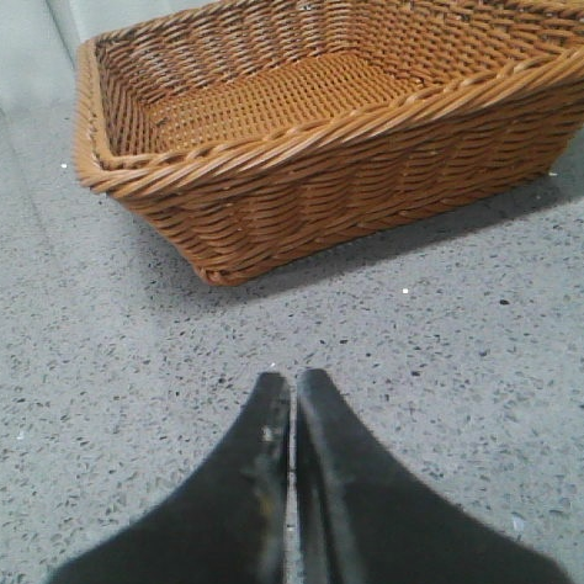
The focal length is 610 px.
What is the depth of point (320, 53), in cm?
50.0
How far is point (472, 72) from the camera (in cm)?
34.6
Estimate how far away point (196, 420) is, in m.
0.195
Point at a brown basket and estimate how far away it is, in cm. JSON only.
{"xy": [214, 153], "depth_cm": 19.7}
